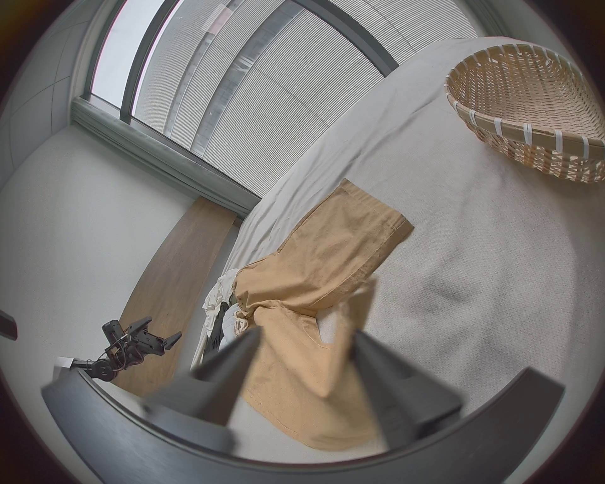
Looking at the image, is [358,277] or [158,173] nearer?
[358,277]

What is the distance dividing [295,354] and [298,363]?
1.3cm

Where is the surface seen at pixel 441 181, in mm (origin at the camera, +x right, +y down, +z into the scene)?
(188, -83, 169)

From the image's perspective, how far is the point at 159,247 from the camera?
2.912 feet

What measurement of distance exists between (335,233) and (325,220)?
0.189 feet

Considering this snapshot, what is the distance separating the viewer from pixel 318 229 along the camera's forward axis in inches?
13.93

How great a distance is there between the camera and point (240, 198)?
1.314m

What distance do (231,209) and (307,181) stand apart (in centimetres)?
104.9

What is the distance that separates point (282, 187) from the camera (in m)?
0.925

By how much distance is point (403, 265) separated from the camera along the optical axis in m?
0.170

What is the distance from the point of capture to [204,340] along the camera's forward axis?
0.677m

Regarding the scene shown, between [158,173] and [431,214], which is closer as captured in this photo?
[431,214]

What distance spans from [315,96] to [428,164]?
1.052 metres

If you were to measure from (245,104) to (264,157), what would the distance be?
1.363 ft

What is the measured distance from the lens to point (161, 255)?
0.876m

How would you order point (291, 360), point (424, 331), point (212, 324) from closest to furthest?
point (424, 331) → point (291, 360) → point (212, 324)

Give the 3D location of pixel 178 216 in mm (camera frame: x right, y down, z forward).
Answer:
(-1014, -217, 1132)

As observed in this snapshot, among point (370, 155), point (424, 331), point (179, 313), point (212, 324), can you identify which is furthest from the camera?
point (179, 313)

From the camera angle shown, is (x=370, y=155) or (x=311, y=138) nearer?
(x=370, y=155)

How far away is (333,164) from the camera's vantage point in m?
0.484

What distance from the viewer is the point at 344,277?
8.90 inches

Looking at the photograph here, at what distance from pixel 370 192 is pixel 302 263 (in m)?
0.190

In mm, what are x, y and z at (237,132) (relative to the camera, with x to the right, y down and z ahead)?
(-482, -831, 1035)
